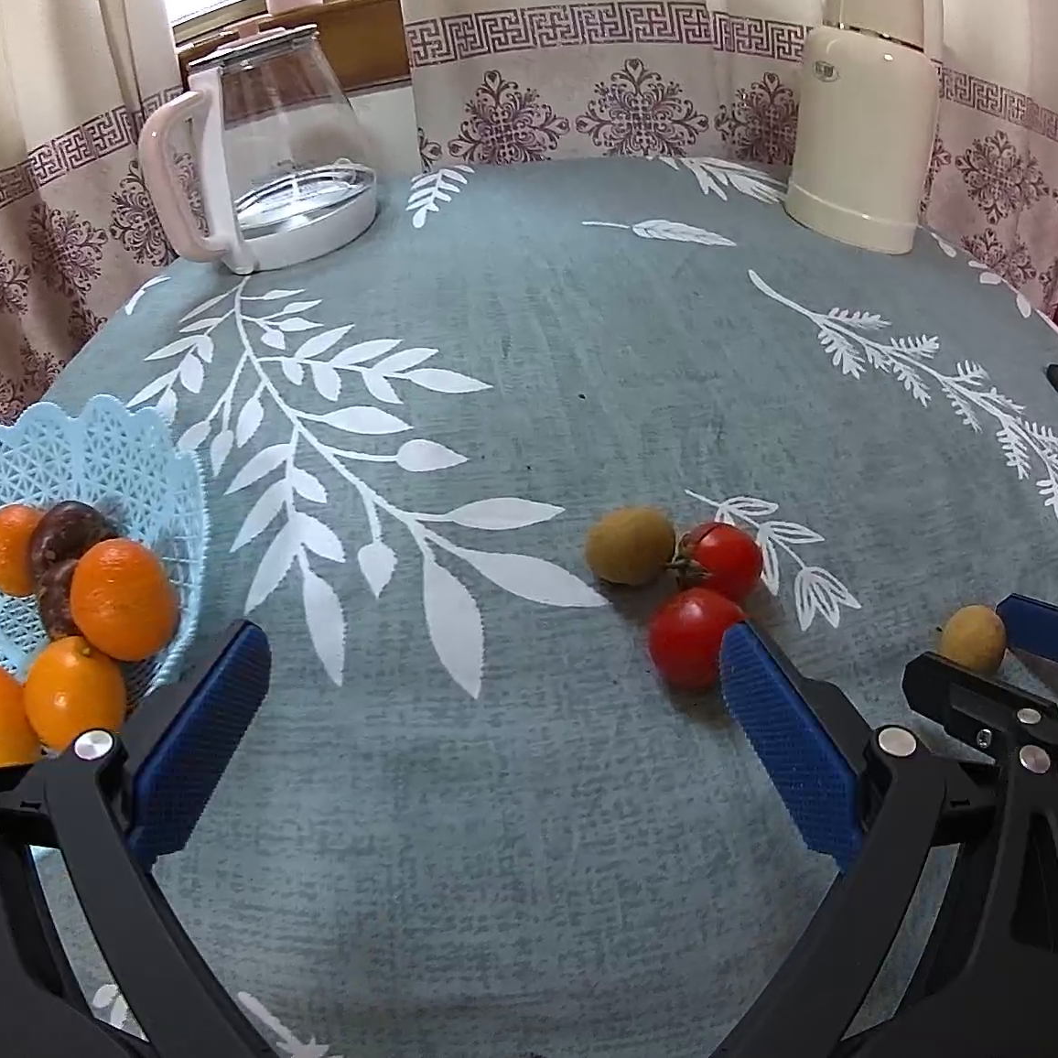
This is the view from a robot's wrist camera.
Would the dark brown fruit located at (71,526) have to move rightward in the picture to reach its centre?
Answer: yes
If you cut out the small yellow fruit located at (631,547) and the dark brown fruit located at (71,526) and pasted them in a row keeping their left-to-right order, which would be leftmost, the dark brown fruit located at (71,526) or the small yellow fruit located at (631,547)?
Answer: the dark brown fruit
